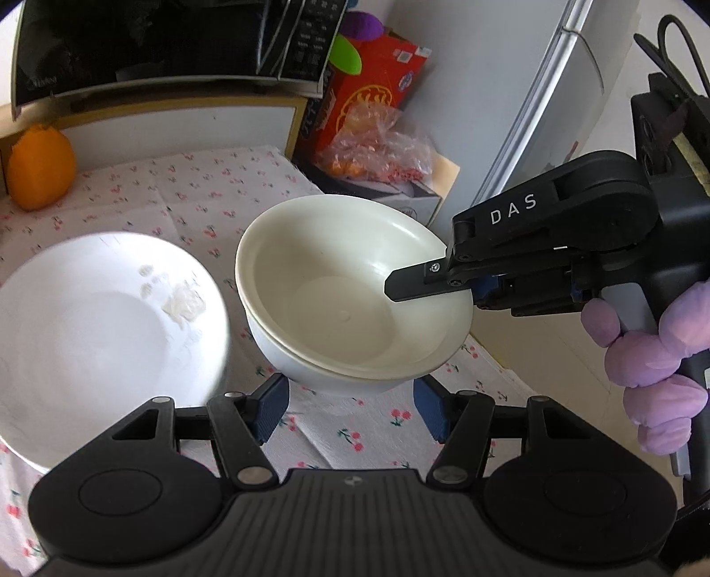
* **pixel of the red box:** x=368, y=88
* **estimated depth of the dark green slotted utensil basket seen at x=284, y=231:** not visible
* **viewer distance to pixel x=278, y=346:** 12 centimeters
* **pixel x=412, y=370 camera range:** 12 centimeters
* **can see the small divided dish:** no
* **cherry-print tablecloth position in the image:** x=199, y=195
